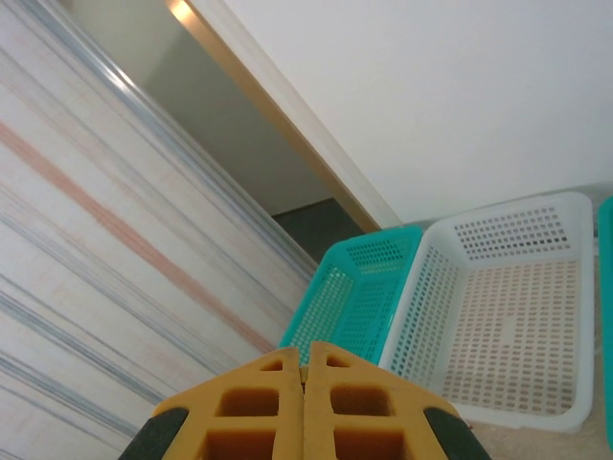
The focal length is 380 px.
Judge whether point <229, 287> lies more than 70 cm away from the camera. Yep
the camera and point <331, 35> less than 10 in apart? Nope
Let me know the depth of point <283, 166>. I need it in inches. 126 in
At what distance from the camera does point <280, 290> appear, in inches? 40 in
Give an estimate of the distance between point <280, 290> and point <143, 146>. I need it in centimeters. 50 cm
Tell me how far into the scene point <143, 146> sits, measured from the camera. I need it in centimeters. 84 cm
